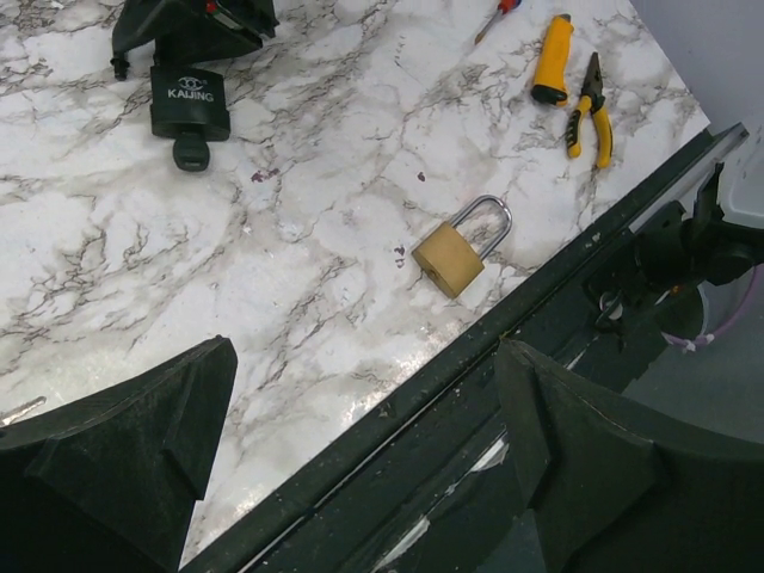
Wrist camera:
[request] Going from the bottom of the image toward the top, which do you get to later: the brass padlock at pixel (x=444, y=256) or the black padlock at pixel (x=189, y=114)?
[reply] the black padlock
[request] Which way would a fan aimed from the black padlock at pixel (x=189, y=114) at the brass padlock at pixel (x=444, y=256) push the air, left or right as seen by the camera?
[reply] right
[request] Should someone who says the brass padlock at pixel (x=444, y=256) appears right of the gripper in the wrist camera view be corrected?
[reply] no
